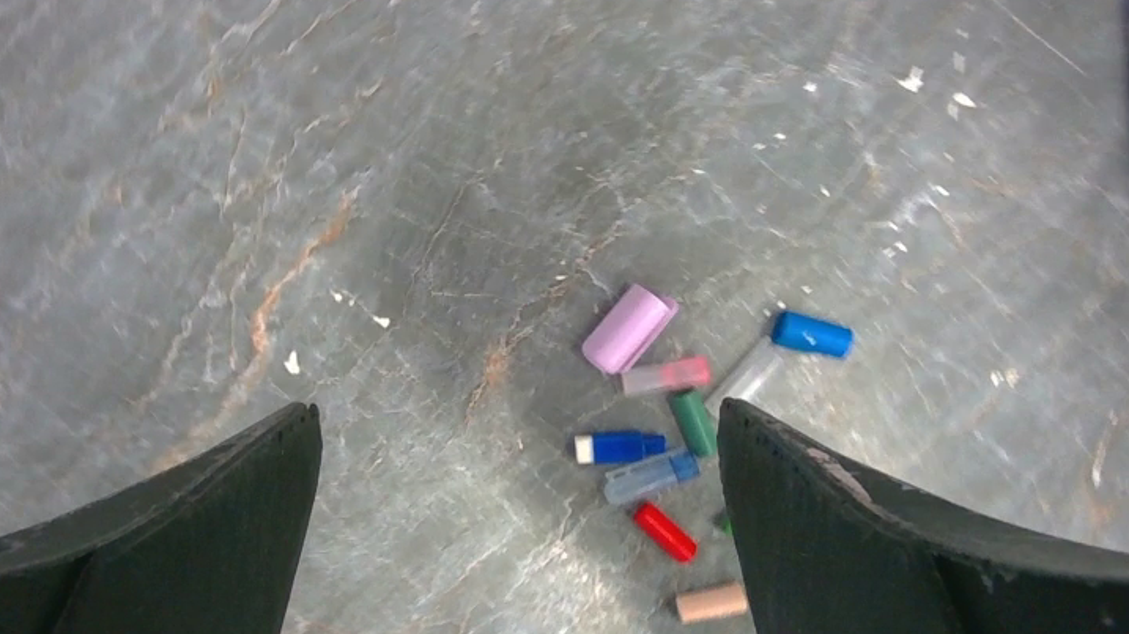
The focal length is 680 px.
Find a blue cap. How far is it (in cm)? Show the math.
Pixel: (808, 335)
Edge pixels: (775, 325), (851, 347)
Apparent span = √((851 - 775)² + (347 - 325)²) = 79 px
True span ≈ 3.4 cm
Distance = focal length × true span / apparent span = 680 × 3.4 / 79 = 29.3 cm
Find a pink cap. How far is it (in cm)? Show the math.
Pixel: (633, 324)
Edge pixels: (597, 367), (656, 296)
Apparent span = √((656 - 597)² + (367 - 296)²) = 92 px
True span ≈ 4.0 cm
Distance = focal length × true span / apparent span = 680 × 4.0 / 92 = 29.6 cm
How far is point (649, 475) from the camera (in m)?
0.31
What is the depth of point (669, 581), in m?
0.32
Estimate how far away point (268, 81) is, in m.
0.32
